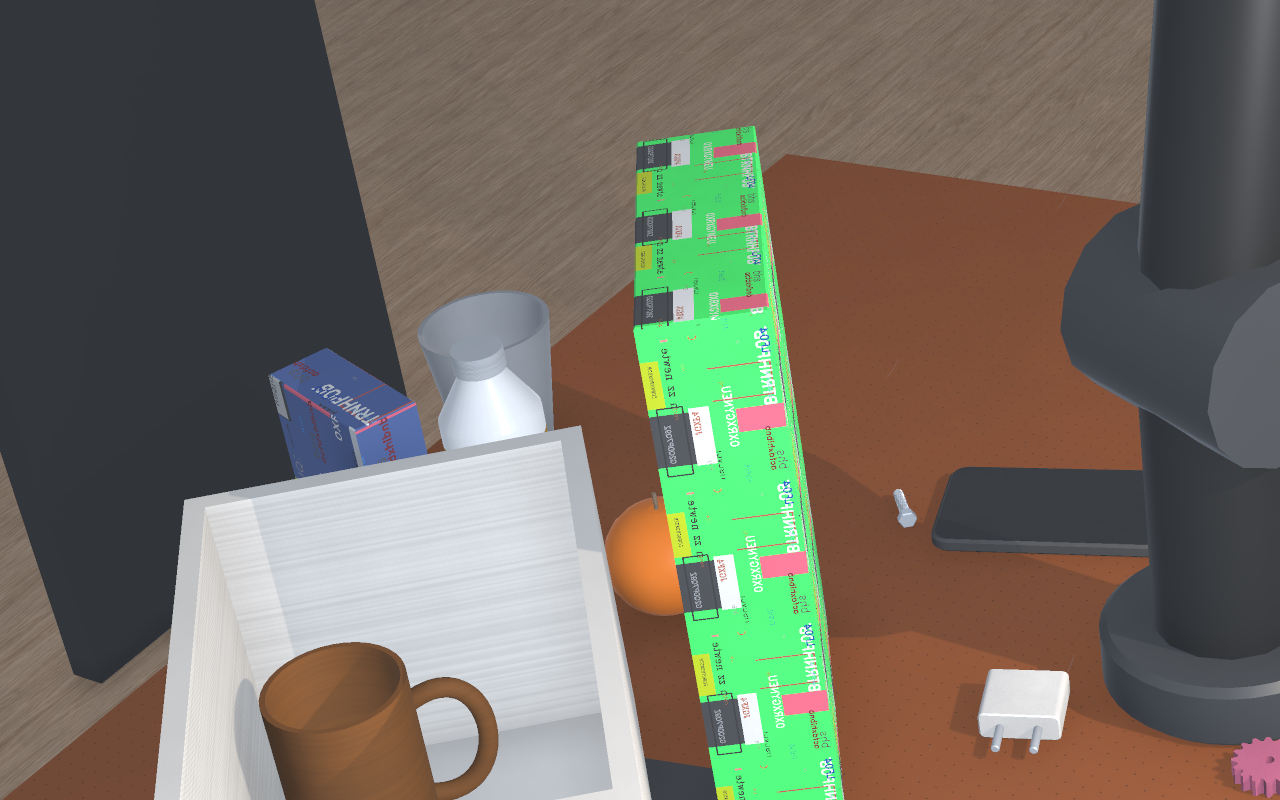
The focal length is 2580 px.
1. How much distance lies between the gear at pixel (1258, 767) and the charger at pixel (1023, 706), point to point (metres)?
0.12
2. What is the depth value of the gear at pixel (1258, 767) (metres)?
1.23
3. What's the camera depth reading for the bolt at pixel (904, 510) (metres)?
1.46
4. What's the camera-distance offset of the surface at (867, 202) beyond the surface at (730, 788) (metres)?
0.60
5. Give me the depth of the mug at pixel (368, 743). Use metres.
1.21
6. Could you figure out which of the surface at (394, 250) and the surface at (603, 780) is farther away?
surface at (394, 250)
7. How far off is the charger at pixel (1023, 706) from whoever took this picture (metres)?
1.28
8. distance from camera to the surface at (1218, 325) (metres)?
1.14
